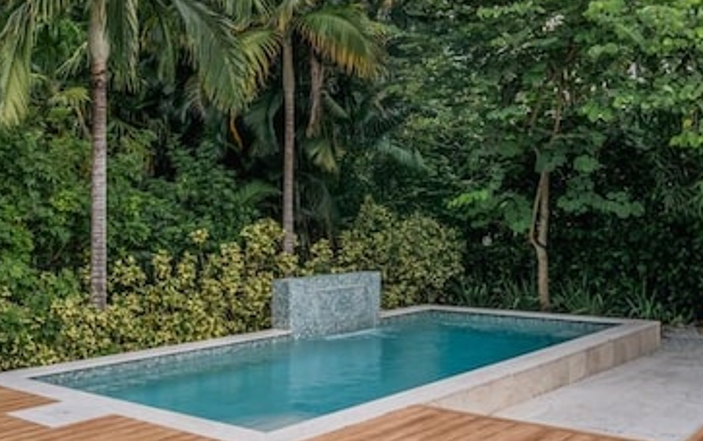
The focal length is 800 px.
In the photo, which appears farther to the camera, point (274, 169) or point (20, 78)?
point (274, 169)

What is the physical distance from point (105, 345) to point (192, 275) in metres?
1.46

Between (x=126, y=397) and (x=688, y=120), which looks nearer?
(x=126, y=397)

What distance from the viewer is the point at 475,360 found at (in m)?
9.22

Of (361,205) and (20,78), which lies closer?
(20,78)

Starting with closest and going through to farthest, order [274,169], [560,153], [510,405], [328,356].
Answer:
[510,405], [328,356], [560,153], [274,169]

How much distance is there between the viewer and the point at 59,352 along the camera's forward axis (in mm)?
7664

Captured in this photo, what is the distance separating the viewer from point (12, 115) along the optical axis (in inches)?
300

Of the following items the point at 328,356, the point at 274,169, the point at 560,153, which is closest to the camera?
the point at 328,356

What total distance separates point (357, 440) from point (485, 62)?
7.13 m

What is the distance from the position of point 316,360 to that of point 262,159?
16.1ft

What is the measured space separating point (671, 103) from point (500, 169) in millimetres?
2982

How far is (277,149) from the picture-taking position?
12.4 meters

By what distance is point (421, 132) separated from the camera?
40.4 ft

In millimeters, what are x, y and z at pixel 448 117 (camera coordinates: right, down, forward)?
(1369, -1470, 11273)

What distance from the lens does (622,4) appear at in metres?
9.06

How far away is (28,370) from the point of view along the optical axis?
6.90 metres

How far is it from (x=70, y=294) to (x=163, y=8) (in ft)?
10.9

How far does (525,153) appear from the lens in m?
12.0

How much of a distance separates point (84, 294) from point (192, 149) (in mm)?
4639

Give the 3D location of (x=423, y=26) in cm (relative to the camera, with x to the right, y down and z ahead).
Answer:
(102, -279, 1135)

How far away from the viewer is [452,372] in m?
8.62

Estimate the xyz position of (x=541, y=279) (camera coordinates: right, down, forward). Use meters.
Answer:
(2.79, 0.86, 11.84)
